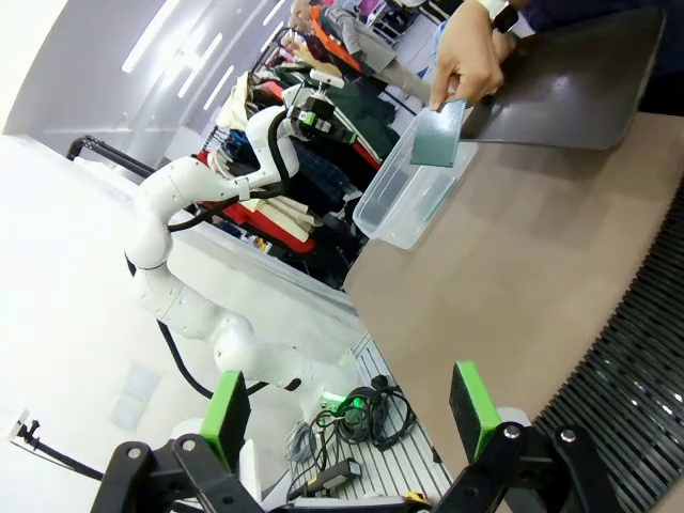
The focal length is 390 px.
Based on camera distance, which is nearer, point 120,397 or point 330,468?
point 330,468

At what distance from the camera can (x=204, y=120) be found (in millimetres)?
6264

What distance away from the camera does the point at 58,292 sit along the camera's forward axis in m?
1.706

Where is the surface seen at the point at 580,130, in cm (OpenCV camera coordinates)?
(32.4, -18.2, 43.3)

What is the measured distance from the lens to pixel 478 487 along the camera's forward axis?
0.088 metres

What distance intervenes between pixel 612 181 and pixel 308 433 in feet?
3.360

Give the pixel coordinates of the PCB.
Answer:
(438,133)

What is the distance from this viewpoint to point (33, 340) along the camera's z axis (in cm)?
172.8

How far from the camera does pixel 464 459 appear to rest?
0.452m

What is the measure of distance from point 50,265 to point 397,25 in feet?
22.532

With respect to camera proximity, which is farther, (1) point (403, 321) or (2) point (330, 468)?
(2) point (330, 468)

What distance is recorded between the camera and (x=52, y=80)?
164.6 cm

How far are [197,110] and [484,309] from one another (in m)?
6.891

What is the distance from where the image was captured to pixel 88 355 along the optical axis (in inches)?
73.18

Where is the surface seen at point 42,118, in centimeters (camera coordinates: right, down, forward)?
(-187.8, -91.3, 175.0)

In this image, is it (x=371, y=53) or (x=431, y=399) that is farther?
(x=371, y=53)

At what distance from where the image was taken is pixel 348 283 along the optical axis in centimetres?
105.1

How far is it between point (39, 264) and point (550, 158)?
2270mm
